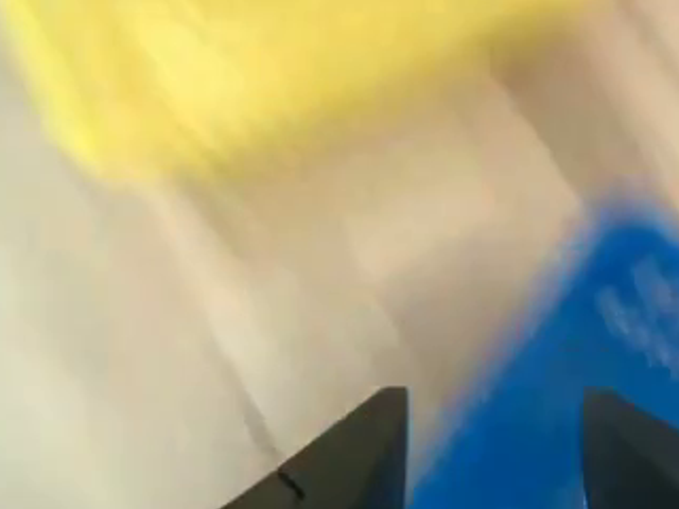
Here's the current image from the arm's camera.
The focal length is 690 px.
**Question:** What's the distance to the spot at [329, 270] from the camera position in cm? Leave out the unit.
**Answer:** 21.1

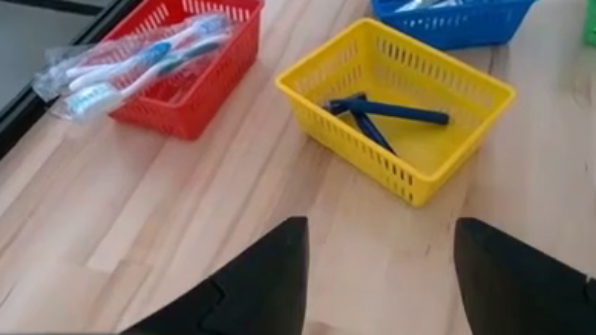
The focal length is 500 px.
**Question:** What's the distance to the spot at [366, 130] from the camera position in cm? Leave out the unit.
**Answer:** 39.8

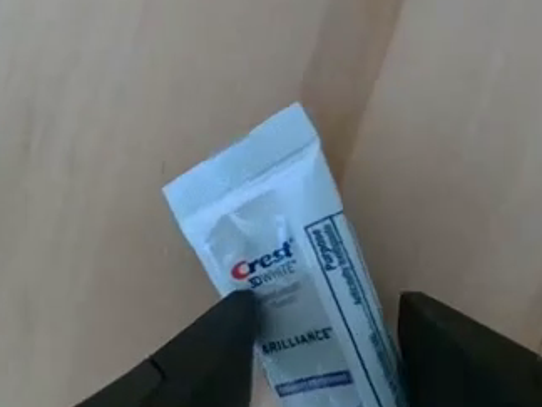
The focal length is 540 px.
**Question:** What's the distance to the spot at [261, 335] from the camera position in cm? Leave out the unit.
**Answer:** 10.0

